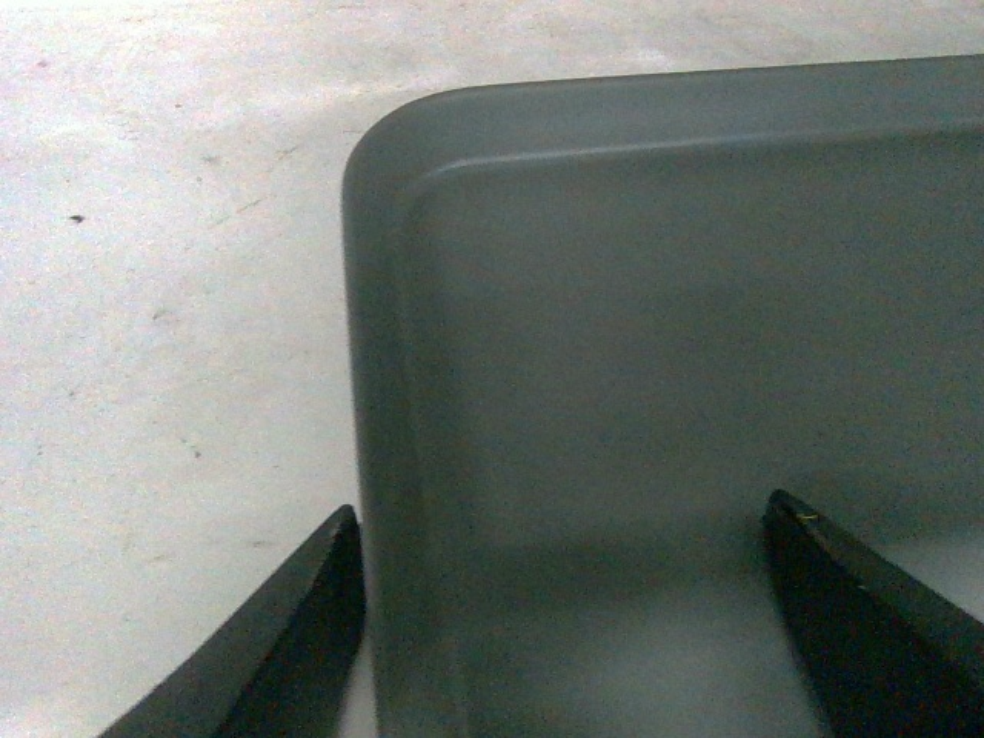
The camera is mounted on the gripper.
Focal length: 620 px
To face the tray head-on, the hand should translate 24 mm to the right and 15 mm up.
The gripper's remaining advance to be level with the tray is 52 mm.
